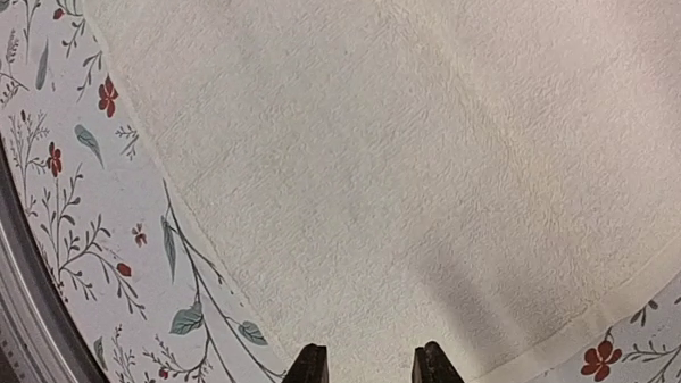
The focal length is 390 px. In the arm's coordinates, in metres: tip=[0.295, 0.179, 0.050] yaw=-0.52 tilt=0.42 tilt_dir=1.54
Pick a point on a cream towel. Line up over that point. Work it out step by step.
Cream towel: pixel (433, 113)
Where the gripper would land: (394, 294)
Gap right in the picture ≈ 0.014 m
Gap up in the picture ≈ 0.066 m
Picture right, in the arm's axes = (cos(yaw), sin(yaw)) = (cos(-0.52), sin(-0.52)) = (0.868, -0.497)
Picture up, in the arm's axes = (-sin(yaw), cos(yaw)) = (0.497, 0.868)
Move = gap right × picture right + gap up × picture up = 0.014 × (0.868, -0.497) + 0.066 × (0.497, 0.868) = (0.045, 0.050) m
New position = tip + move = (0.295, 0.179) + (0.045, 0.050) = (0.340, 0.229) m
Distance to move = √(0.045² + 0.050²) = 0.067 m
Already lined up (within 0.02 m)? 0.067 ≥ 0.02, so no
